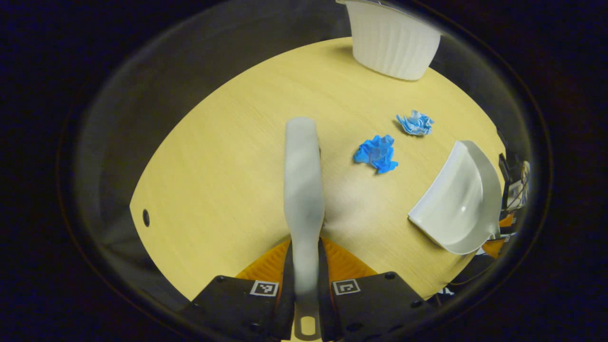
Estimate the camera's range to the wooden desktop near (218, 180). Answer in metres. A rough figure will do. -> 0.20m
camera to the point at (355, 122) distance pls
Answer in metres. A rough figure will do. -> 0.20m
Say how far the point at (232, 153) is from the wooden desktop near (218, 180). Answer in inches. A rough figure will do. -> 2in
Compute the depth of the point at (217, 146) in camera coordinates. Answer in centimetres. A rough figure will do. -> 21cm
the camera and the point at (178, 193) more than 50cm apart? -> No
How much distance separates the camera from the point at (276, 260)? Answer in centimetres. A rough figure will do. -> 10cm
